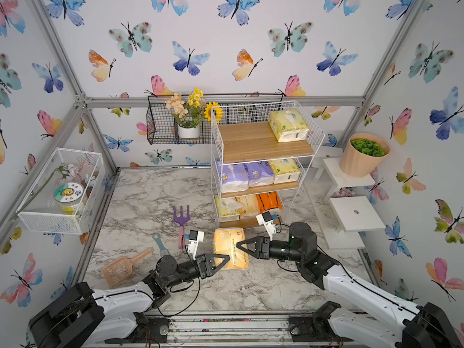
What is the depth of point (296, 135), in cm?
71.6
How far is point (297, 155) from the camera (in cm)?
70.6
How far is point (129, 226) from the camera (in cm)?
101.1
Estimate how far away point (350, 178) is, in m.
0.88
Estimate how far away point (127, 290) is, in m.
0.55
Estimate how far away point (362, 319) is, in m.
0.57
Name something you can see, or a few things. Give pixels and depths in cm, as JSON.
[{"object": "green tissue pack middle shelf", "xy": [288, 170], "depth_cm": 80.2}, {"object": "artificial pink flower stem", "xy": [69, 172], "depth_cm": 76.5}, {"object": "pink pot with green plant", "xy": [363, 152], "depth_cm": 79.2}, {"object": "flower pot with yellow flowers", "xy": [187, 112], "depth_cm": 86.7}, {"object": "white lower step shelf", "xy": [354, 214], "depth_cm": 86.3}, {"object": "purple garden fork toy", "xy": [181, 220], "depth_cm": 102.6}]
